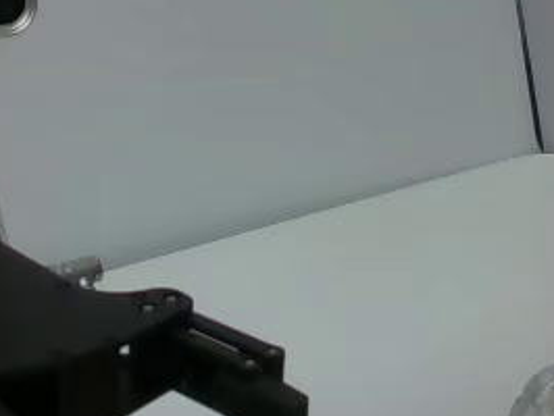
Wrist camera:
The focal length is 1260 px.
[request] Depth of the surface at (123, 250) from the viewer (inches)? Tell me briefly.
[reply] From the lens, the surface at (123, 250) is about 34.4 in away.
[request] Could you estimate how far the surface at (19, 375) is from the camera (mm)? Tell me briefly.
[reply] From where the picture was taken, the surface at (19, 375) is about 337 mm away.
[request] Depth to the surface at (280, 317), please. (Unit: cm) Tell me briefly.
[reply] From the viewpoint of this photo, the surface at (280, 317) is 70.7 cm away.
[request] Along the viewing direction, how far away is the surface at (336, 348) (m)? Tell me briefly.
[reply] In camera coordinates, the surface at (336, 348) has a depth of 0.647 m.
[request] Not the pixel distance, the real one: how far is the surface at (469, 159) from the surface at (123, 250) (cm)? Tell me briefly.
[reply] Measured in 3D, the distance from the surface at (469, 159) to the surface at (123, 250) is 26.8 cm.
